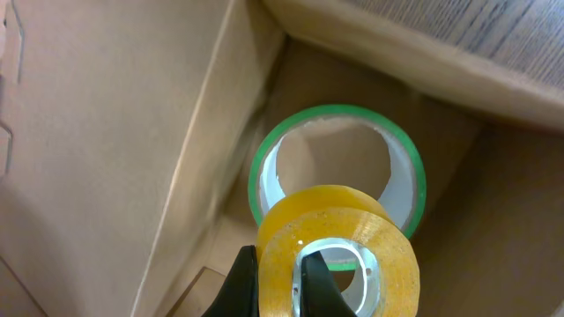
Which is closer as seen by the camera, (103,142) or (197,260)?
(103,142)

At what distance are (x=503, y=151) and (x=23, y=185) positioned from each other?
255 mm

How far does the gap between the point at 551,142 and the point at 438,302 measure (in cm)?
9.1

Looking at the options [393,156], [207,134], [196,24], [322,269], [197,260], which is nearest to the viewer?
[322,269]

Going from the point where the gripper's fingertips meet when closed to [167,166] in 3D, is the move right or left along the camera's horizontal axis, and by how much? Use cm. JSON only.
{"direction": "left", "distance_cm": 4.3}

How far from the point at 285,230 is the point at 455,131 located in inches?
5.74

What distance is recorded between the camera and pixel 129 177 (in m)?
0.120

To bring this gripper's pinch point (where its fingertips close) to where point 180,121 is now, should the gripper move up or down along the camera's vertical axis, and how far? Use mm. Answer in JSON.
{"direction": "up", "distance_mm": 48}

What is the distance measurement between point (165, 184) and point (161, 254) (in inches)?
1.55

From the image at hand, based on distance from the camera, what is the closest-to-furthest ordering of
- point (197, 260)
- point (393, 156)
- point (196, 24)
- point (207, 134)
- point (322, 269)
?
point (322, 269), point (196, 24), point (207, 134), point (393, 156), point (197, 260)

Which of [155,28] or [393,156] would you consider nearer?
[155,28]

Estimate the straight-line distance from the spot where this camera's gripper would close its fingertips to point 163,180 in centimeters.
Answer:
5.5

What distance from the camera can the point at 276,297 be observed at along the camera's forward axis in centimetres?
8.3

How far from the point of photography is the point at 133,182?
0.390 feet

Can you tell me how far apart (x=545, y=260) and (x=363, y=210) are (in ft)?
0.242

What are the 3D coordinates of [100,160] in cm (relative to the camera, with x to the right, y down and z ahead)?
(-8.1, 0.1, 12.6)

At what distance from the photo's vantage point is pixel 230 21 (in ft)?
0.312

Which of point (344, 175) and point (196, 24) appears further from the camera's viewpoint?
point (344, 175)

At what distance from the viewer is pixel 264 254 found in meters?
0.081

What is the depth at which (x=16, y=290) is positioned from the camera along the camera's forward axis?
16.3 cm

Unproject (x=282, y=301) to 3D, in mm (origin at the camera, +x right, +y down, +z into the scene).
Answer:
(0, 41, 83)

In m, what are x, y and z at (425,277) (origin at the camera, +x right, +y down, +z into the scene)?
(0.084, 0.070, 0.167)

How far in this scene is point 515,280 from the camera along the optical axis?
107 millimetres

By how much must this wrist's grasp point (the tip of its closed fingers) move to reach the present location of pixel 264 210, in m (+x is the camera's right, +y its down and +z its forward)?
(-0.009, -0.006, 0.061)

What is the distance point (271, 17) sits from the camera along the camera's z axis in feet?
0.422

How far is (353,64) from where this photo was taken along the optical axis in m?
0.173
